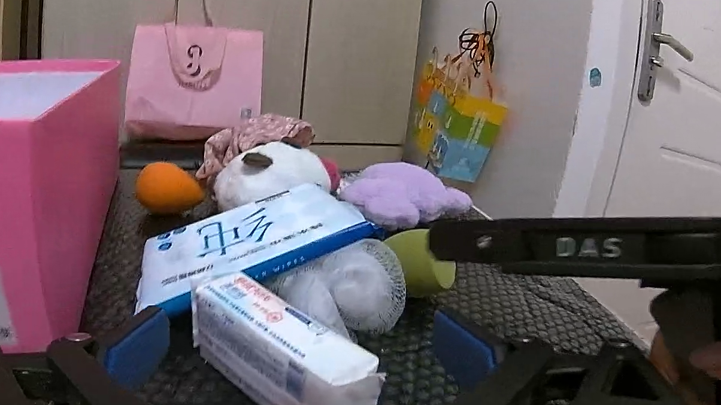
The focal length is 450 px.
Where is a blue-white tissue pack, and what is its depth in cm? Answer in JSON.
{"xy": [261, 238], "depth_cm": 22.0}
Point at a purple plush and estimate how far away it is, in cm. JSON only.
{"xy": [398, 195], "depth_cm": 33.3}
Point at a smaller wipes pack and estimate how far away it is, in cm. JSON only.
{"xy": [305, 374], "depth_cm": 14.0}
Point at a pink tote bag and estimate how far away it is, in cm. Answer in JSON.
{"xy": [192, 79], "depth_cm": 98.0}
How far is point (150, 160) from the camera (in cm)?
92.7
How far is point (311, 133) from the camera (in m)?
0.376
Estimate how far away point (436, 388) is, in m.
0.184
